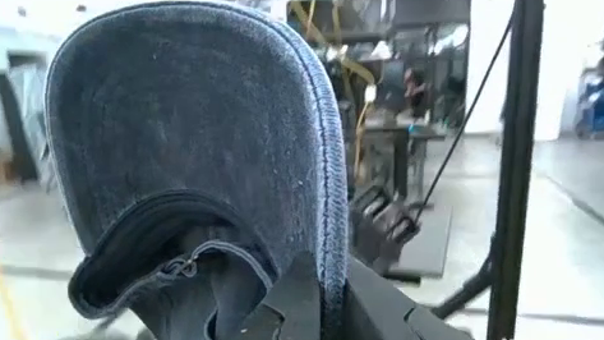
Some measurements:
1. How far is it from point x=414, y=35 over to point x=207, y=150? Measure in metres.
4.97
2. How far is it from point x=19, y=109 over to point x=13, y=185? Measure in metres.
1.04
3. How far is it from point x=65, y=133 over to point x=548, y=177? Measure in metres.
6.18
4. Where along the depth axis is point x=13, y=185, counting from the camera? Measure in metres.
5.12
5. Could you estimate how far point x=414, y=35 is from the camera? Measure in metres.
4.74
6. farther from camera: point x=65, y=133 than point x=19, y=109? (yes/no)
no
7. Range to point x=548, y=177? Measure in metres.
5.42
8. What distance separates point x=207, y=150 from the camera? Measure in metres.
0.17
